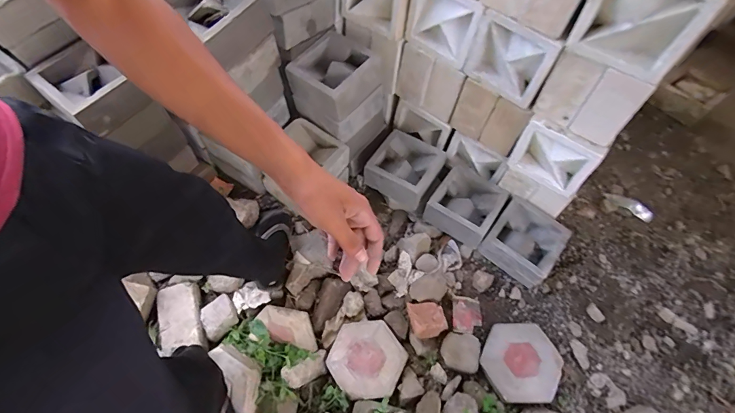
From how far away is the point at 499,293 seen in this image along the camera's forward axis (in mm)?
1212

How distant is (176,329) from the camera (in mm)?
1060

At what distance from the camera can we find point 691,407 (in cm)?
107.4

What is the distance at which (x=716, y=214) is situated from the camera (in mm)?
1420

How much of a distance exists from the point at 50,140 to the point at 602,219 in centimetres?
149.8

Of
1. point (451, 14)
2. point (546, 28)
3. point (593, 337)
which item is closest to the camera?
point (546, 28)

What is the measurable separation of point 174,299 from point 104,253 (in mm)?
683

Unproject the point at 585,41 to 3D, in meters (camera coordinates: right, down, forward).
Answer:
(0.470, -0.356, 0.847)

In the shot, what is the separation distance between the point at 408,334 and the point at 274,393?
395 mm

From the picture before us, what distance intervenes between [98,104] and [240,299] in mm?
625

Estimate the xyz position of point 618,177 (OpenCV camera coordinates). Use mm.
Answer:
(925, -106, 1451)

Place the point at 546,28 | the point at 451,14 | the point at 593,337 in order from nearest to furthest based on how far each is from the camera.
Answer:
1. the point at 546,28
2. the point at 451,14
3. the point at 593,337

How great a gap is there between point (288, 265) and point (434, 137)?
0.637 metres

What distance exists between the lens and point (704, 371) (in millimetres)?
1136

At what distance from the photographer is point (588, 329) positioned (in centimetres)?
116.5

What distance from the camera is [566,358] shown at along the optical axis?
3.663 feet

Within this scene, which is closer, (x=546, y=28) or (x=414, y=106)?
(x=546, y=28)

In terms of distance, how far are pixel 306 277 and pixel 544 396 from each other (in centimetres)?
72.2

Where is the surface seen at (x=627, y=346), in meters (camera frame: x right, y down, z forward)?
(0.762, 0.411, 1.155)

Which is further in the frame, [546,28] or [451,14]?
[451,14]

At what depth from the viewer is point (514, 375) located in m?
1.049

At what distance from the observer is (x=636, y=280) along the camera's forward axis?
126.5 centimetres
